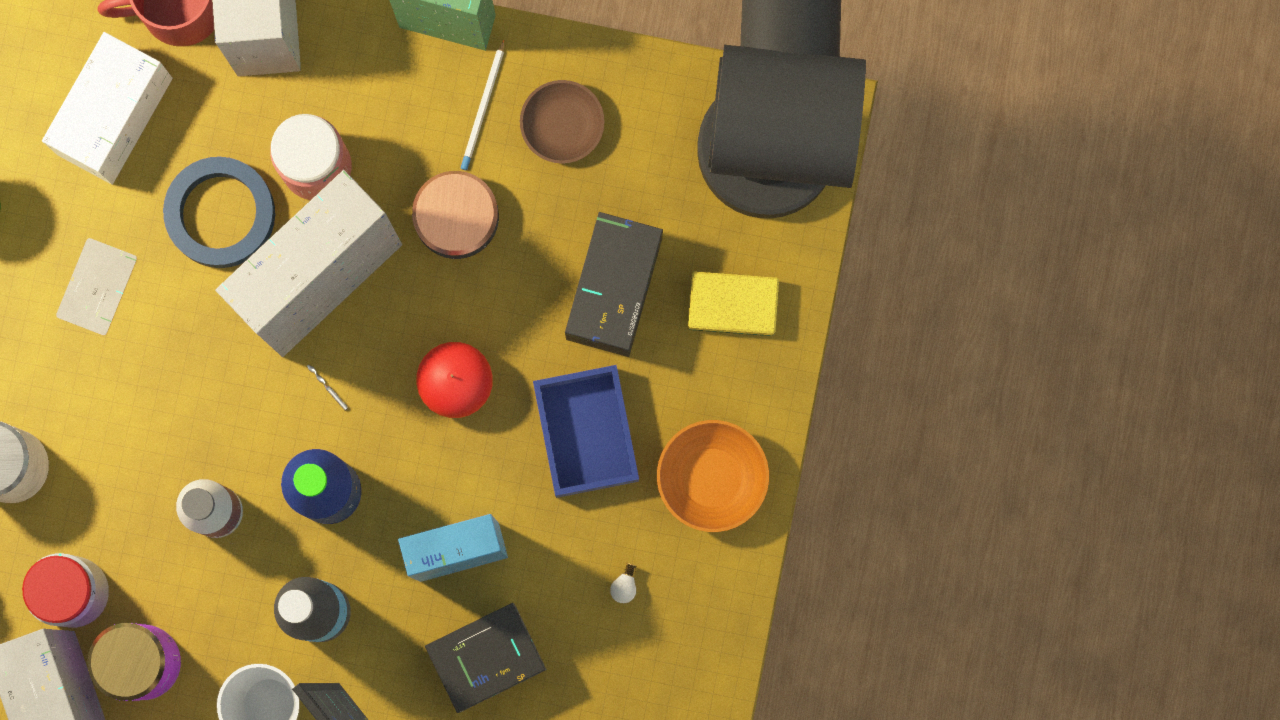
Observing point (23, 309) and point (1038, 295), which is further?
point (1038, 295)

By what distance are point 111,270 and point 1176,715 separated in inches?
62.77

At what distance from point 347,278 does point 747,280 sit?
396 millimetres

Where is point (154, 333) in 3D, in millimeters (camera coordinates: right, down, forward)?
(-485, -26, 3069)

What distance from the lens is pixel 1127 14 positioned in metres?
4.041

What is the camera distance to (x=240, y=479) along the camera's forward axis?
3.054 metres

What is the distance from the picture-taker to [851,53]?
13.239 feet

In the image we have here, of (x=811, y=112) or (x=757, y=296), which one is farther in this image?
(x=757, y=296)

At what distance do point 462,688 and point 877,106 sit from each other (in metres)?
1.326

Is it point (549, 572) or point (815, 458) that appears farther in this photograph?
point (815, 458)

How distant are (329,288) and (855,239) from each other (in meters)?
1.204

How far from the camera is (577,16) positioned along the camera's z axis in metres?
4.040

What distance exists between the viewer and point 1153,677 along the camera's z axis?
3.951 m

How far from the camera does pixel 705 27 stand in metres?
4.039

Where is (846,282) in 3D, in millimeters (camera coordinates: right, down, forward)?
(269, -101, 4004)

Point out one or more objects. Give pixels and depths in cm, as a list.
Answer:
- box [311,264]: 286.2 cm
- jar [65,590]: 294.2 cm

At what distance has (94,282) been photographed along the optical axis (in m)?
3.073

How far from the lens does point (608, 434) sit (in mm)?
3056
